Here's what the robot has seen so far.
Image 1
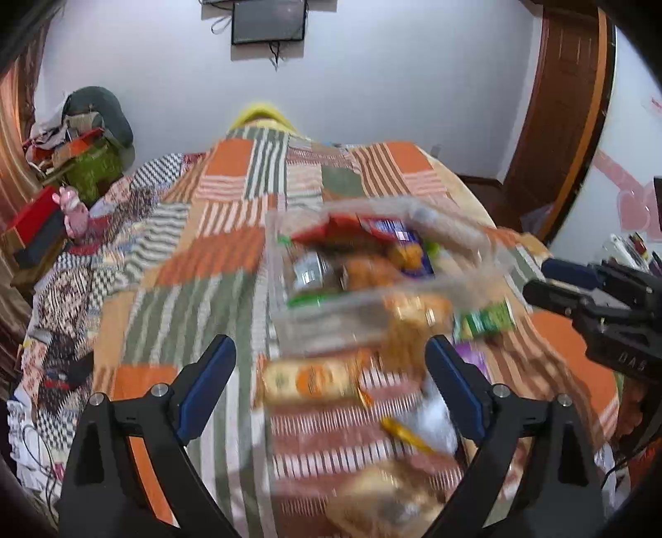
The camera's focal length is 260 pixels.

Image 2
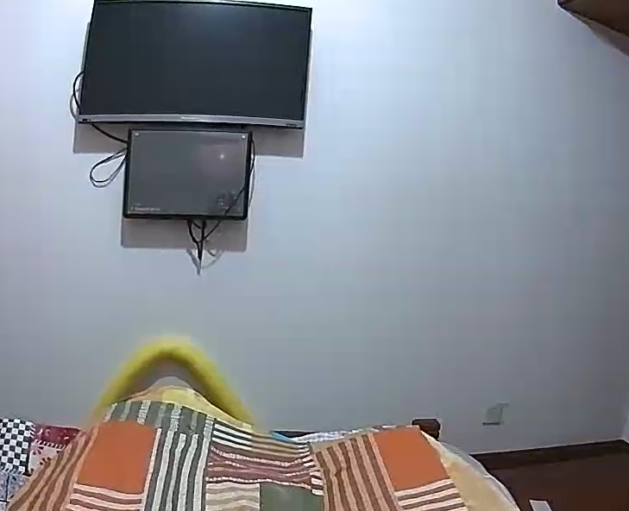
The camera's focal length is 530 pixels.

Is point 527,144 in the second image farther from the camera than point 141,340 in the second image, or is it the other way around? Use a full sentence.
Out of point 527,144 in the second image and point 141,340 in the second image, the one further from the camera is point 527,144 in the second image.
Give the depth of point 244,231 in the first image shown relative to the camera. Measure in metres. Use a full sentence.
Seen from the camera, point 244,231 in the first image shown lies at a depth of 0.43 m.
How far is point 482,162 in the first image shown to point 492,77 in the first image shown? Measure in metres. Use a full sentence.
In the real scene, point 482,162 in the first image shown and point 492,77 in the first image shown are separated by 0.81 m, point to point.
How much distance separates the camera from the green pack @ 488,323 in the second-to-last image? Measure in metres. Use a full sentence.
The green pack @ 488,323 in the second-to-last image appears at a camera distance of 0.22 m.
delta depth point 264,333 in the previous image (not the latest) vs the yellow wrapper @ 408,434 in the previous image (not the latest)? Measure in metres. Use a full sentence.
The distance from the camera to point 264,333 in the previous image (not the latest) exceeds that to the yellow wrapper @ 408,434 in the previous image (not the latest) by 0.10 m.
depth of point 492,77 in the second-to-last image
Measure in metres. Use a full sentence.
The camera is separated from point 492,77 in the second-to-last image by 1.24 m.
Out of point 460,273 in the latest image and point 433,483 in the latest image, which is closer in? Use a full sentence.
The nearer to the camera, of point 460,273 in the latest image and point 433,483 in the latest image, is point 433,483 in the latest image.
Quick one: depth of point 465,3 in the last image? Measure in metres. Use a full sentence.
The camera is separated from point 465,3 in the last image by 1.88 m.
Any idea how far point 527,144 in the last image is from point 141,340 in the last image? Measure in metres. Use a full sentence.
Measured in 3D, the distance from point 527,144 in the last image to point 141,340 in the last image is 1.62 m.
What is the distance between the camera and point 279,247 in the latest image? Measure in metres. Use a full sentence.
The estimated depth of point 279,247 in the latest image from the camera is 1.78 m.
